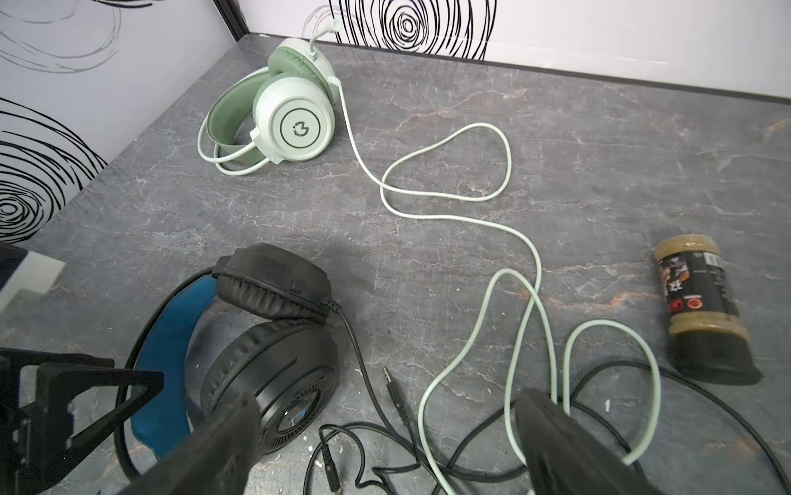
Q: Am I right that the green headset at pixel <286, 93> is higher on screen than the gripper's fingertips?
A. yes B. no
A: A.
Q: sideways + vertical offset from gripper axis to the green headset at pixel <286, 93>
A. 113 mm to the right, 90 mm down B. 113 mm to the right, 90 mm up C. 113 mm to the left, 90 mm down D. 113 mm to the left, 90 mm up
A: D.
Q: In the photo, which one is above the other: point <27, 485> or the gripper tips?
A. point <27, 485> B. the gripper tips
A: B.
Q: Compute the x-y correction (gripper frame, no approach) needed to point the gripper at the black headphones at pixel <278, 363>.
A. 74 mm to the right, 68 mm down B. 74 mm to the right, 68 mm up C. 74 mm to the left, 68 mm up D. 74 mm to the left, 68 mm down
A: D.
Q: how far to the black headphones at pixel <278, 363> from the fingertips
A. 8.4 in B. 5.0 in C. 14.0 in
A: B.
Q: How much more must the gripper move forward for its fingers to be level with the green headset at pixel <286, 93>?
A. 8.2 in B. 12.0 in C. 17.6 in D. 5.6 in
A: B.
